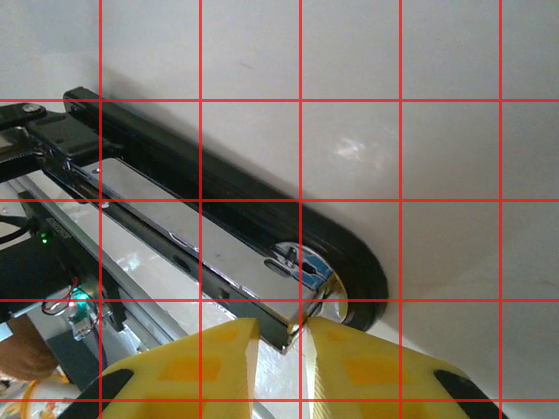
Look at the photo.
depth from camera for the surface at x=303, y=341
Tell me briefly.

12.6 cm.

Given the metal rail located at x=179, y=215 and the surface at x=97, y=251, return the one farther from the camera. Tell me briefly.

It's the surface at x=97, y=251.

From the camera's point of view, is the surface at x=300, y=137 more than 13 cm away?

No

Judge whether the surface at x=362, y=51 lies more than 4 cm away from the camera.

Yes

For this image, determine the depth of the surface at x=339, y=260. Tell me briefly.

I'd say 8.6 cm.

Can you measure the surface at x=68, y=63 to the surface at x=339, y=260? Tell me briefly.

Roughly 16.2 cm in a straight line.

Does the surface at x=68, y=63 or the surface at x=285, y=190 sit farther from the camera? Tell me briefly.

The surface at x=68, y=63, it's more distant.

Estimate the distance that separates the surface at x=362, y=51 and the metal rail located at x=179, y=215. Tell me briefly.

roughly 6.8 cm

